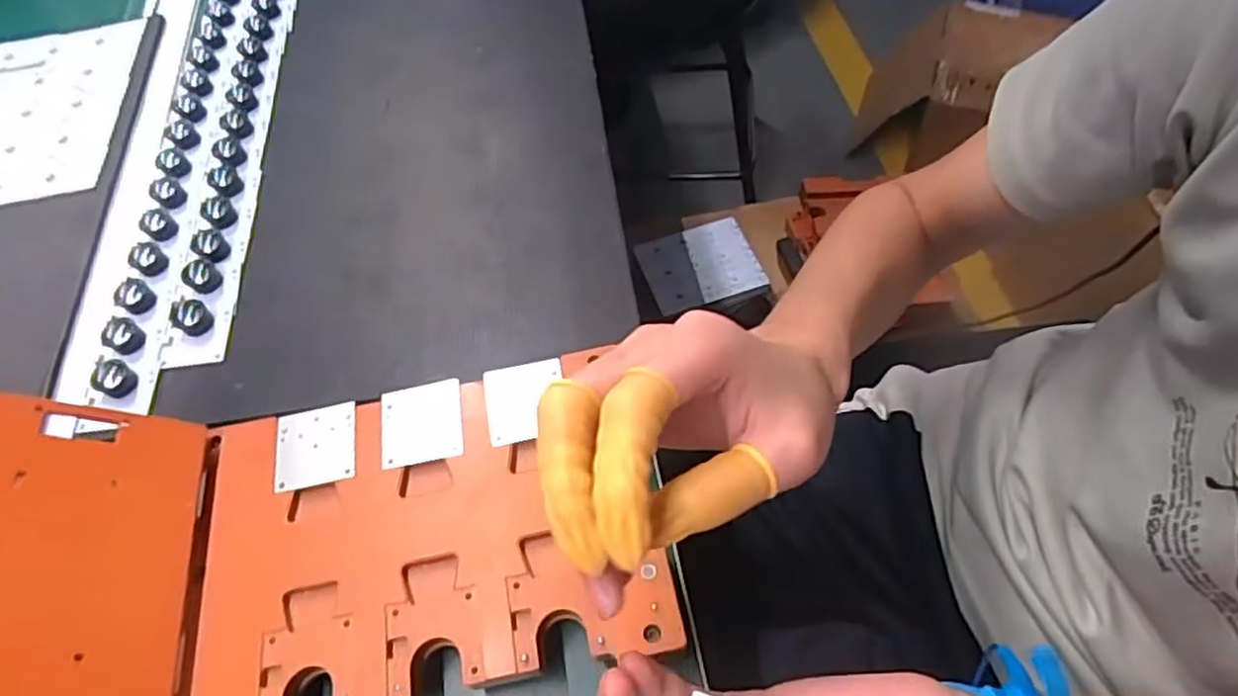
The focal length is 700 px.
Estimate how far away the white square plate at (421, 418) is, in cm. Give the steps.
Edges: (422, 385), (421, 464)
Actual span ~ 4.4 cm
Span in the image = sqrt((422 - 421)**2 + (464 - 385)**2) = 79 px
Depth = focal length * actual span / span in the image = 700 * 4.4 / 79 = 39.0 cm
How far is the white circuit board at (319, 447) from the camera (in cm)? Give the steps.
Edges: (353, 402), (275, 492)
Actual span ~ 6.6 cm
Span in the image = sqrt((353 - 275)**2 + (492 - 402)**2) = 119 px
Depth = focal length * actual span / span in the image = 700 * 6.6 / 119 = 38.8 cm
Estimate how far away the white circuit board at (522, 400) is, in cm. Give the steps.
Edges: (523, 364), (523, 442)
Actual span ~ 4.4 cm
Span in the image = 442 - 364 = 78 px
Depth = focal length * actual span / span in the image = 700 * 4.4 / 78 = 39.5 cm
